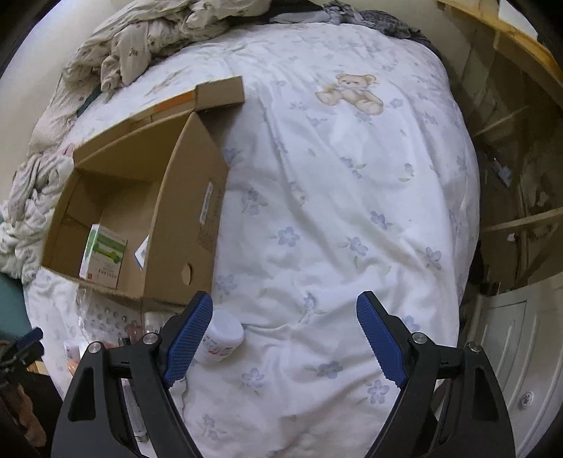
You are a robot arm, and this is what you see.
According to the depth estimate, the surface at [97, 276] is 207 mm from the camera.
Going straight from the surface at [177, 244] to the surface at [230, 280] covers 72 mm.
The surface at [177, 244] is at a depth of 163 mm.
